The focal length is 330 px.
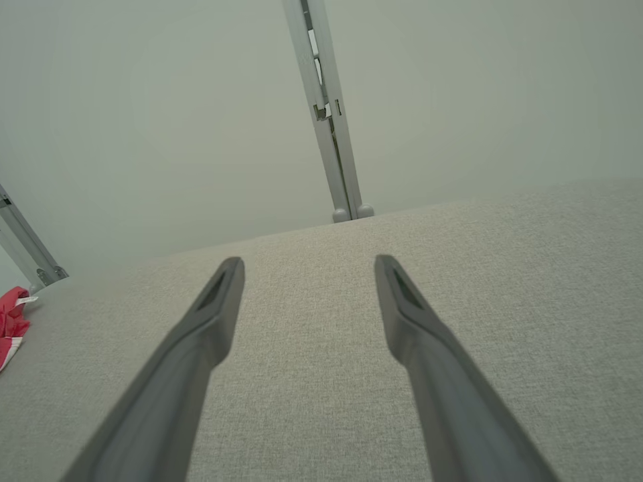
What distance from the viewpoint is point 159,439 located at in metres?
0.055

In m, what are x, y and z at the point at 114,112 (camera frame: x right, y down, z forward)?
(-0.515, -0.321, 0.779)

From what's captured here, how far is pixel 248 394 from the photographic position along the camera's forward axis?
26.8cm

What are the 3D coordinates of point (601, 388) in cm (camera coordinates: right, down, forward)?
(17.9, 9.4, 21.7)

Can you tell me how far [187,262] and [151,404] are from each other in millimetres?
490

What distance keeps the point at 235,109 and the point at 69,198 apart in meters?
0.588

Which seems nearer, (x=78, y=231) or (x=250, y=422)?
(x=250, y=422)

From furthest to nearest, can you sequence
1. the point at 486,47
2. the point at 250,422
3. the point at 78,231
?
the point at 78,231
the point at 486,47
the point at 250,422

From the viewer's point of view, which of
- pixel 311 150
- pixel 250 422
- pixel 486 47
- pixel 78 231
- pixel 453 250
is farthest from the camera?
pixel 78 231

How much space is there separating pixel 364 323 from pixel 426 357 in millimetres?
235

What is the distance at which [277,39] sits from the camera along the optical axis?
26.97 inches

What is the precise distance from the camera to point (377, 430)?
226 mm

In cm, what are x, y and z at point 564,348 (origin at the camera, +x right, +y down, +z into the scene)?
(17.5, 7.7, 24.6)

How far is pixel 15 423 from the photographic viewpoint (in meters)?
0.298

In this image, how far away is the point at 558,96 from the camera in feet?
2.260

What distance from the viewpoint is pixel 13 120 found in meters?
0.802

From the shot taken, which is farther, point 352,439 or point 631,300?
point 631,300

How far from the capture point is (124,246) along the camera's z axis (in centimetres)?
98.1

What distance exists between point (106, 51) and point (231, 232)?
20.57 inches

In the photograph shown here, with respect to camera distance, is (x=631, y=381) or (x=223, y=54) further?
(x=223, y=54)

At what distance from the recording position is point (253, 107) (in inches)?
29.73

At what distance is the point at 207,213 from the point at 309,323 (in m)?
0.674

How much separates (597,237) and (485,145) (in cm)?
46.8
